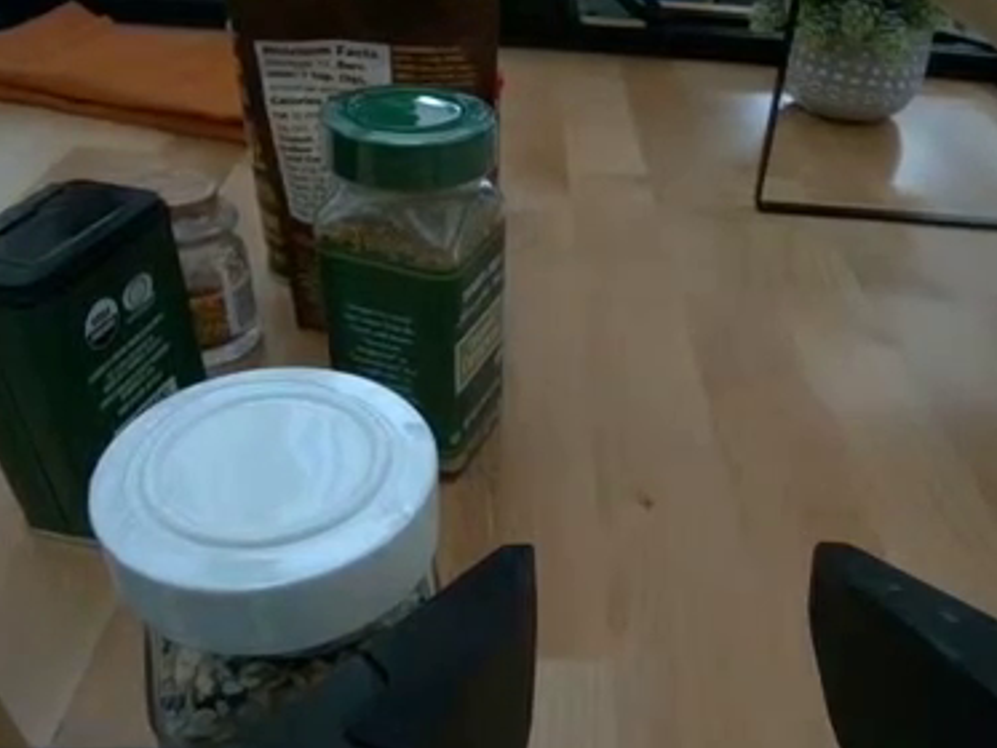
Starting from the current fingertip position, how should the arm move in the gripper frame to reach the green-lidded jar located at column 410, row 215?
[A] 6 cm left, 3 cm down and 14 cm forward
[B] 6 cm right, 3 cm down and 14 cm forward
[C] 6 cm right, 3 cm up and 14 cm forward
[D] 6 cm left, 3 cm up and 14 cm forward
[D]
Compute the lateral displacement of the green screw cap from the center of the fingertips.
[A] 6 cm right
[B] 6 cm left
[B]
What's the z-distance of the white-lidded jar located at column 260, row 506 from the camera?
[A] 7 cm
[B] 5 cm
[C] 3 cm
[D] 11 cm
[D]
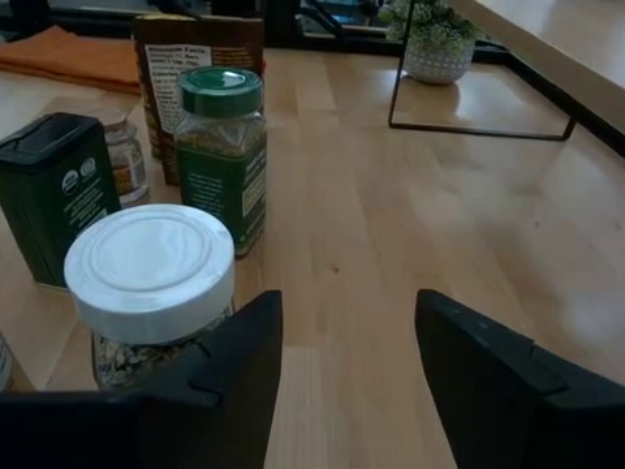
Starting from the current fingertip position, how should the arm move in the gripper frame to reach the white-lidded jar located at column 147, row 271?
[A] 5 cm right, 1 cm up and 0 cm forward
[B] 5 cm left, 1 cm up and 0 cm forward
[B]
Compute the lateral displacement of the green screw cap from the center of the fingertips.
[A] 6 cm left
[B] 6 cm right
[A]
What's the z-distance of the green-lidded jar located at column 220, row 129 from the camera?
[A] 9 cm
[B] 23 cm
[C] 36 cm
[D] 14 cm
[B]
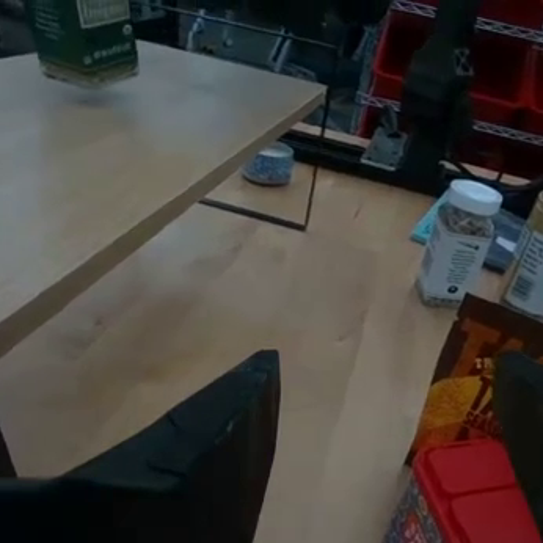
Compute the lateral displacement of the brown packet from the center of the fingertips.
[A] 6 cm right
[B] 6 cm left
[A]
What's the z-distance of the jar located at column 462, row 234 from the camera?
[A] 196 cm
[B] 42 cm
[C] 20 cm
[D] 91 cm
[B]
